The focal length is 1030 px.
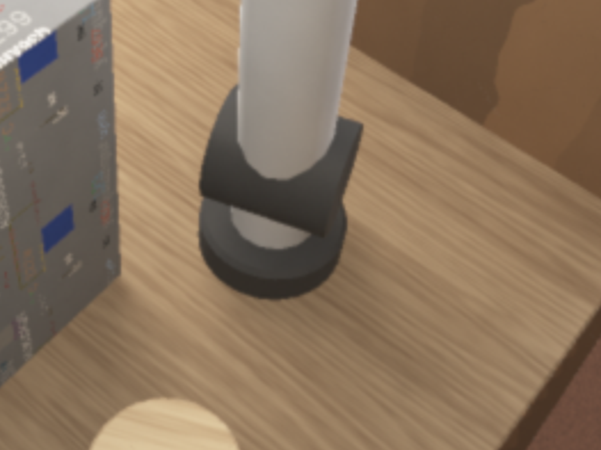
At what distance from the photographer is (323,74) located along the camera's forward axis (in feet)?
1.848

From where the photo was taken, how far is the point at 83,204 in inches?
24.75

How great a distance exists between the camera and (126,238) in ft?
2.478

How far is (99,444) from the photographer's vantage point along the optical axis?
54.7 centimetres

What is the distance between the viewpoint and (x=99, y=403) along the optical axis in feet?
2.225

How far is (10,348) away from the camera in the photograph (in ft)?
2.152

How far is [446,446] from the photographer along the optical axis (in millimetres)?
689

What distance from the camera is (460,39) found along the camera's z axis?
0.815m
